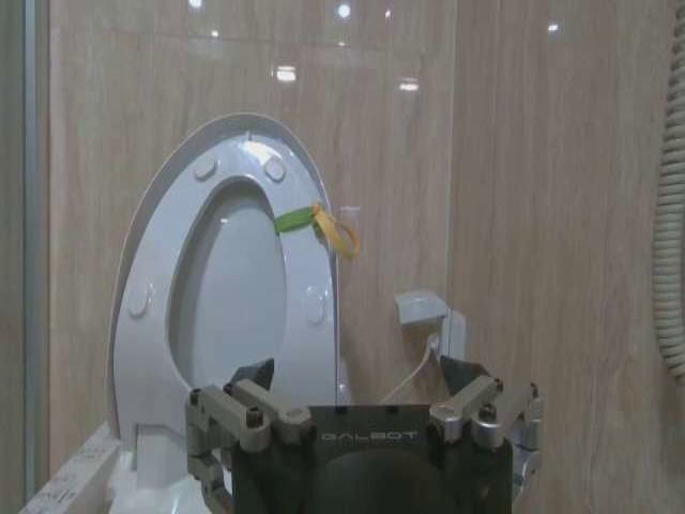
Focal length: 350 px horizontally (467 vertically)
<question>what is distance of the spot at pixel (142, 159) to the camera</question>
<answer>89.5 centimeters</answer>
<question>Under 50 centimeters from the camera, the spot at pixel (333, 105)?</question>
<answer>no</answer>
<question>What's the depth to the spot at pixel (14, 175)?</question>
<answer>83.0 centimeters</answer>
